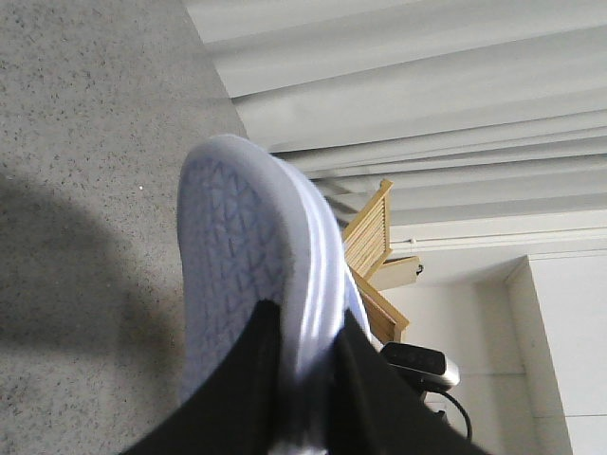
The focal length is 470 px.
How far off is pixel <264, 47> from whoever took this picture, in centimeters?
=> 72.5 centimeters
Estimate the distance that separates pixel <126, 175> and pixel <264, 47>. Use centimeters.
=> 37.2 centimeters
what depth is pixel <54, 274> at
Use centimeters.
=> 33.4 centimeters
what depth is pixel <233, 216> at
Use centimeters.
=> 15.3 centimeters
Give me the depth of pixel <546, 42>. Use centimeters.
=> 71.9 centimeters
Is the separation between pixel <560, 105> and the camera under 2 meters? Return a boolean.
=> True
